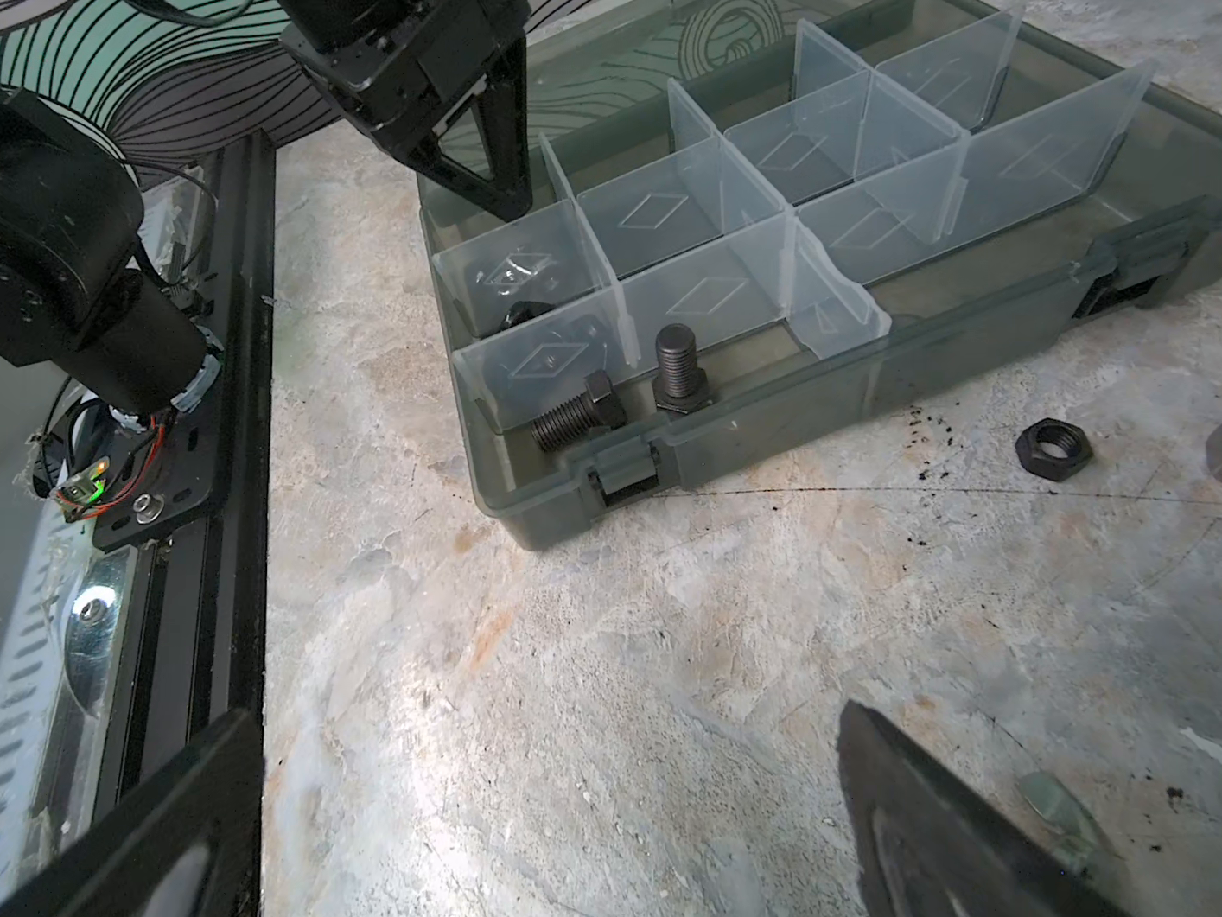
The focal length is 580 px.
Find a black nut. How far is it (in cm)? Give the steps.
Position in the image: (1056, 448)
Endpoints: (1022, 467), (1083, 432)
Span in pixels = √((1083 − 1022)² + (467 − 432)²) = 70 px
Physical span ≈ 2.3 cm
Distance = focal length × physical span / span in pixels = 580 × 2.3 / 70 = 19.1 cm
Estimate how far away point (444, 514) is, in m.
0.265
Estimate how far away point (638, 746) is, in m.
0.194
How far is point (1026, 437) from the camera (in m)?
0.206
